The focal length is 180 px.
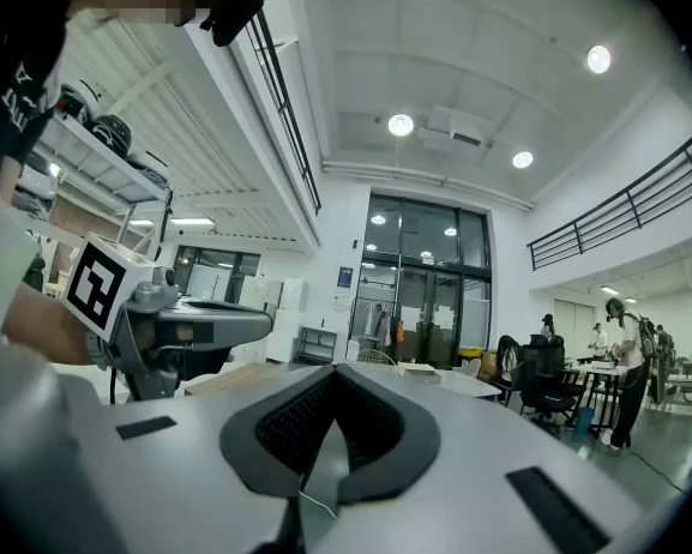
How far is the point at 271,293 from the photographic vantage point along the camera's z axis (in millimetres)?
3536

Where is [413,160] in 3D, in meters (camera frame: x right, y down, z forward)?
(1.875, -3.231, 4.411)

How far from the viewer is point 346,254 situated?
13.435 ft

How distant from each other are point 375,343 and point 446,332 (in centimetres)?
173.8

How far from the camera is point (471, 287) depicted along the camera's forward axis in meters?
4.173

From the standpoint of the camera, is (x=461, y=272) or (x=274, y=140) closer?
(x=274, y=140)

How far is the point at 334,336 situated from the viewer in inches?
141.16

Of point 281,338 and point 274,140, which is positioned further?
point 281,338

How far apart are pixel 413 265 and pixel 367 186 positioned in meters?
2.347

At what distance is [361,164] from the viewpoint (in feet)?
13.404

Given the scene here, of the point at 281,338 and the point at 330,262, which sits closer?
the point at 281,338

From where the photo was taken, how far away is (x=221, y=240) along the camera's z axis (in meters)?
4.336

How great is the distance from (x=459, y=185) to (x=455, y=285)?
2.589 metres

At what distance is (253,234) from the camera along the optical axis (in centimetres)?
407.3

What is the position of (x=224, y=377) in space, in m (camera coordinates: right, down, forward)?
(-1.828, 1.524, 2.225)

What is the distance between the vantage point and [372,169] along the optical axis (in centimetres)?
418.7

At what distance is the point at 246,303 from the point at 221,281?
5.260 ft
